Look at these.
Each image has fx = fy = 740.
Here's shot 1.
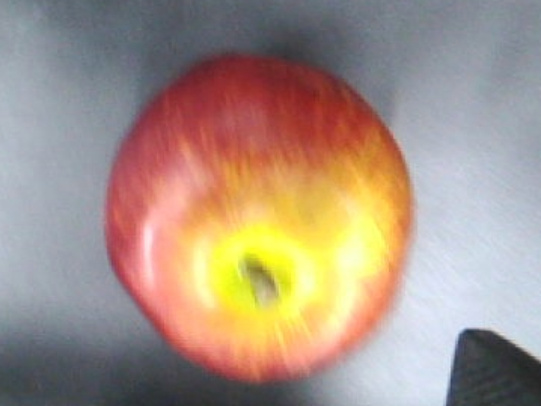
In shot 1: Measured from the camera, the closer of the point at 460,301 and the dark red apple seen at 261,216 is the dark red apple seen at 261,216.
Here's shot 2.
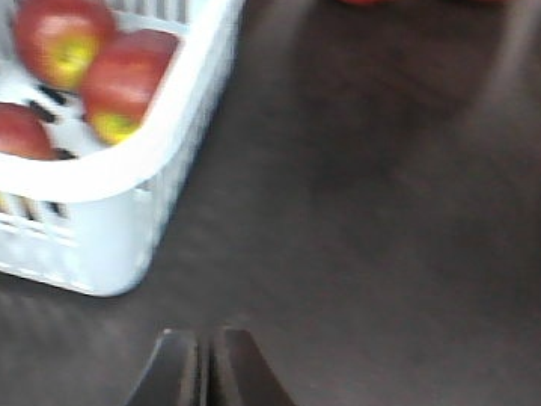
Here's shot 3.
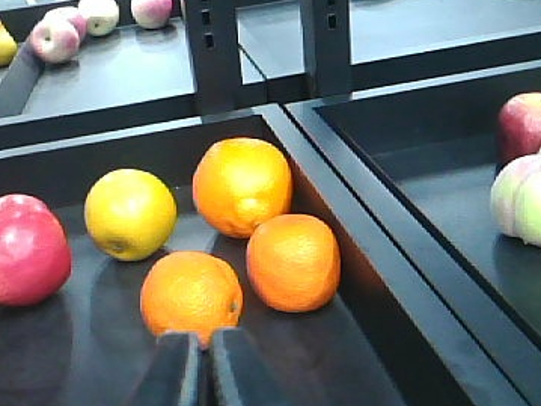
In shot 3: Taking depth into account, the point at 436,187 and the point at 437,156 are 0.074 m apart.
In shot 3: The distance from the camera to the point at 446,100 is 0.844 m.
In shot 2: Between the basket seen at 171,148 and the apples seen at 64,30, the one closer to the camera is the basket.
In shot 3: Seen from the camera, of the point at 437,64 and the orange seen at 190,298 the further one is the point at 437,64.
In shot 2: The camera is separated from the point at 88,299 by 0.433 m.
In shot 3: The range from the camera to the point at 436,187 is 0.769 m.
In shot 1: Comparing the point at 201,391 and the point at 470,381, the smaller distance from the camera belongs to the point at 470,381.
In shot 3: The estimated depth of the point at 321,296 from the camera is 0.569 m.
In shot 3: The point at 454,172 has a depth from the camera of 0.795 m.
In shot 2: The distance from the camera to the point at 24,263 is 0.408 m.
